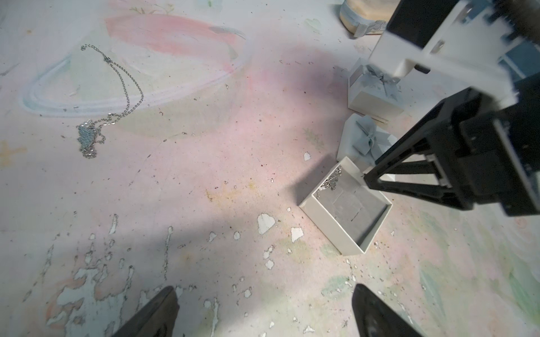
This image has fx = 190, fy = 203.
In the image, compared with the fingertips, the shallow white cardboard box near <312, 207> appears higher.
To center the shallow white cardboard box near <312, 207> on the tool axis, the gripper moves 51 millimeters to the right and 26 millimeters down.
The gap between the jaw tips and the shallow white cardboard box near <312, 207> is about 118 millimeters.
